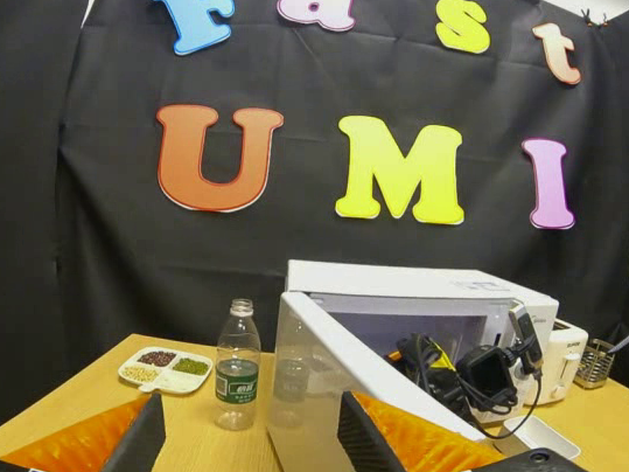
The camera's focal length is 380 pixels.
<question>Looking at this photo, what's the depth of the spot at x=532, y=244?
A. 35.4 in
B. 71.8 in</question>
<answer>A</answer>
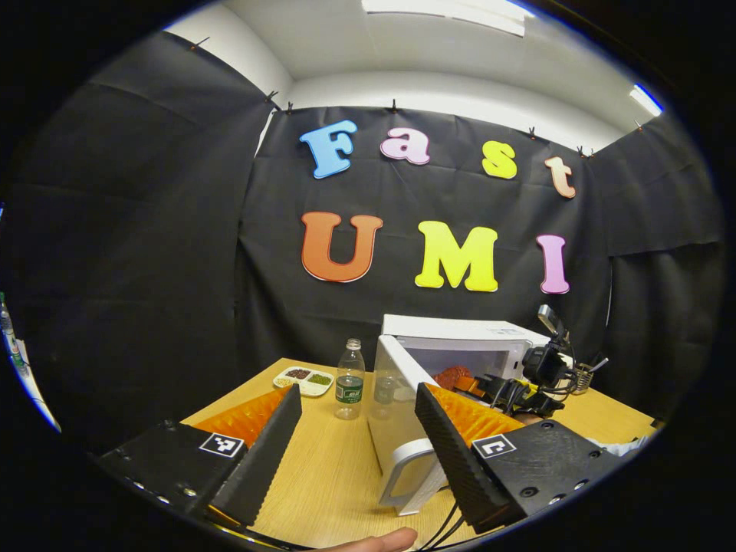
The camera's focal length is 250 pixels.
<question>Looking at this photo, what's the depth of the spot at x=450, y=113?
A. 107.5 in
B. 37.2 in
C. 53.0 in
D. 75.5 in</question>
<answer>B</answer>
